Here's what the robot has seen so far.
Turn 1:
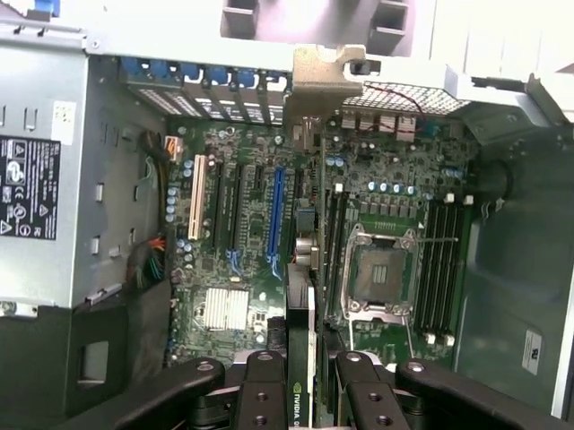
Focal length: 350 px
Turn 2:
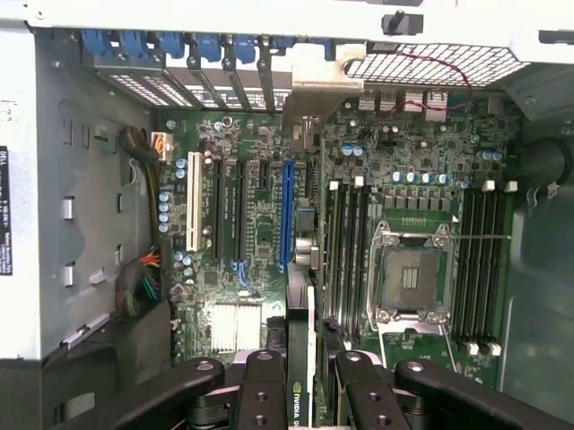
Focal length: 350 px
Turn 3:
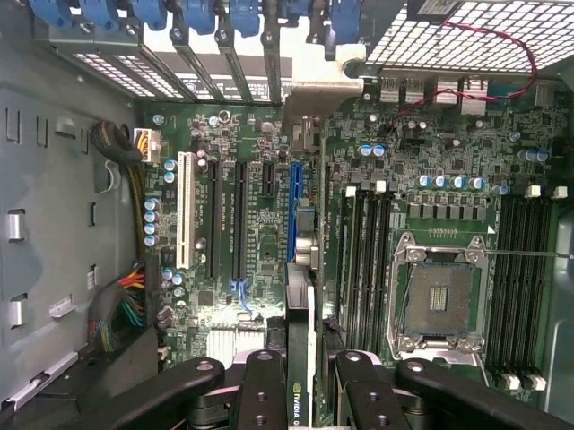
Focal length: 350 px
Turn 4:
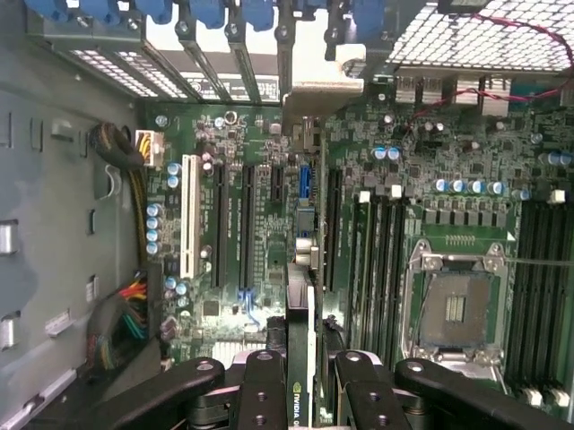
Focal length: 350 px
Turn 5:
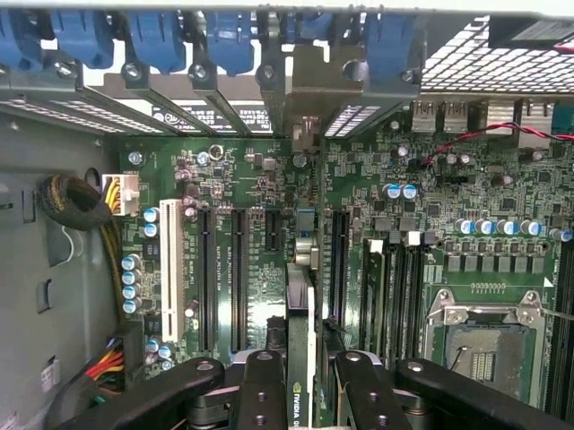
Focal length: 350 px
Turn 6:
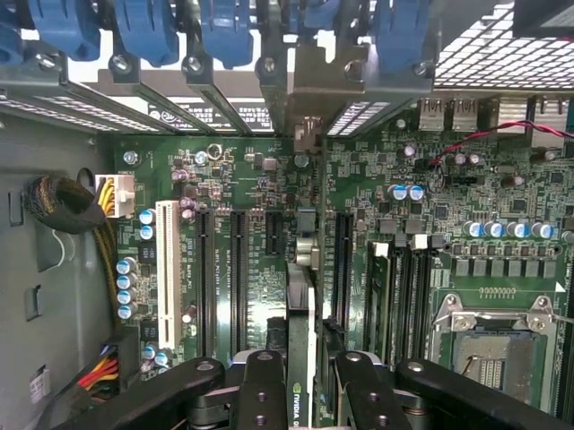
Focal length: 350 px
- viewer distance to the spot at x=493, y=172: 8.1 in
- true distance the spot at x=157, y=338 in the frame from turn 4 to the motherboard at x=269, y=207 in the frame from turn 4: 4.9 in
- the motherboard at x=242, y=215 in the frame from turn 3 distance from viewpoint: 10.6 in
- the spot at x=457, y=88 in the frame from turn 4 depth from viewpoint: 8.8 in
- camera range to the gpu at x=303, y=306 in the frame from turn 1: 5.3 in
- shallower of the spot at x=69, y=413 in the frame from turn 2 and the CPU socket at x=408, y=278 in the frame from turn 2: the spot at x=69, y=413 in the frame from turn 2
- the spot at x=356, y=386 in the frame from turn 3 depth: 3.5 in
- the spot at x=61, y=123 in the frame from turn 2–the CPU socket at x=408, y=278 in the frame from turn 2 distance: 11.4 in
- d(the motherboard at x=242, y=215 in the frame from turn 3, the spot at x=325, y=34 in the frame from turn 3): 5.9 in
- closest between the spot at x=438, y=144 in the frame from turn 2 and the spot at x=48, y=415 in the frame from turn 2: the spot at x=48, y=415 in the frame from turn 2
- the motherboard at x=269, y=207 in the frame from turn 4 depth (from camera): 10.1 in
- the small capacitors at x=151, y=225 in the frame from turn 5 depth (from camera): 8.3 in
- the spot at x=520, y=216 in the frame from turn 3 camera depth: 10.6 in
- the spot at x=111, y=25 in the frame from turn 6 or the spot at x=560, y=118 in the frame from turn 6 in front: the spot at x=111, y=25 in the frame from turn 6
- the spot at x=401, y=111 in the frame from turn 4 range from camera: 9.8 in
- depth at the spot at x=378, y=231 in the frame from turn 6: 8.2 in
